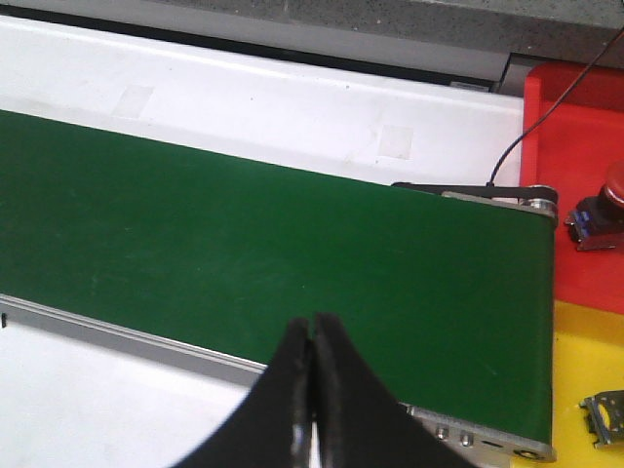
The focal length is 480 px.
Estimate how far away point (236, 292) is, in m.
0.311
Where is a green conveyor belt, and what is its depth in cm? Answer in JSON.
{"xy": [185, 244], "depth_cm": 33.2}
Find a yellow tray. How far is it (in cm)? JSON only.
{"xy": [588, 363], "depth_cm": 34.6}
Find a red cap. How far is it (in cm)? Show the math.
Location: (614, 184)
Edge pixels: (614, 163), (614, 203)
Apparent span = 203 - 163 = 40 px
Actual span ≈ 2.9 cm
Distance from the camera = focal length * actual span / apparent span = 480 * 2.9 / 40 = 34.8 cm
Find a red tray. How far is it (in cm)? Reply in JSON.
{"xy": [568, 153], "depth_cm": 44.8}
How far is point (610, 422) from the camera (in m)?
0.295
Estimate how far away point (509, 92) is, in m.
0.498
